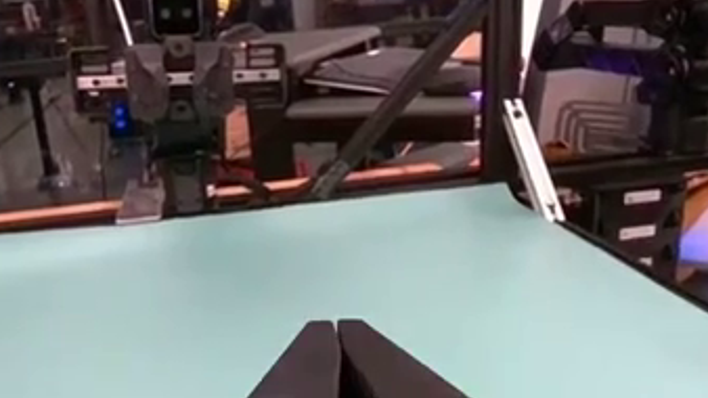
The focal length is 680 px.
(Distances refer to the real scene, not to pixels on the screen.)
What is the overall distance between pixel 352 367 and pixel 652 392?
40.1cm

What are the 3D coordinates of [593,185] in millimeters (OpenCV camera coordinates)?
(290, -15, 877)

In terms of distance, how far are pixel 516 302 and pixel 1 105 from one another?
351.2cm

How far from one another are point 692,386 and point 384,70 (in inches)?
36.71

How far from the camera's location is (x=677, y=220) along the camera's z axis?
0.911 meters

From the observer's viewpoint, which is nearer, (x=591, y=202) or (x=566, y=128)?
(x=591, y=202)

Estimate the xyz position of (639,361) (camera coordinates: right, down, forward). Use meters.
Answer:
(0.185, 0.107, 0.467)

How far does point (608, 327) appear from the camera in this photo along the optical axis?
0.511 metres

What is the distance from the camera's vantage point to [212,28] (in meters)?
0.597

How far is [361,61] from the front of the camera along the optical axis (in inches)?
53.75

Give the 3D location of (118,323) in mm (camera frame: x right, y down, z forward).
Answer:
(-193, 102, 531)

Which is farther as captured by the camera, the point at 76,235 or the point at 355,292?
the point at 76,235

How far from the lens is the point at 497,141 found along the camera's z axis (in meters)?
0.847

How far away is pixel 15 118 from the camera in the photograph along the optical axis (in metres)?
3.431

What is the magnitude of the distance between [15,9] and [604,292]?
11.497 feet

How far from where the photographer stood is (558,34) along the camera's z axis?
3.607 ft

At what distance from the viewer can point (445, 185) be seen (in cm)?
85.2

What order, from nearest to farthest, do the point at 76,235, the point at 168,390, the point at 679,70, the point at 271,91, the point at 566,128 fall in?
1. the point at 168,390
2. the point at 271,91
3. the point at 76,235
4. the point at 679,70
5. the point at 566,128

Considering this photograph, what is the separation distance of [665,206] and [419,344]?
53.9 cm

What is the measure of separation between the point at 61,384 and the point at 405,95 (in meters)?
0.508

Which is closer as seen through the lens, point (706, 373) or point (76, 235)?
point (706, 373)

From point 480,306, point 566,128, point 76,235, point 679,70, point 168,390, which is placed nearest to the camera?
point 168,390

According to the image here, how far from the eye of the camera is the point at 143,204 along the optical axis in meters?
0.783
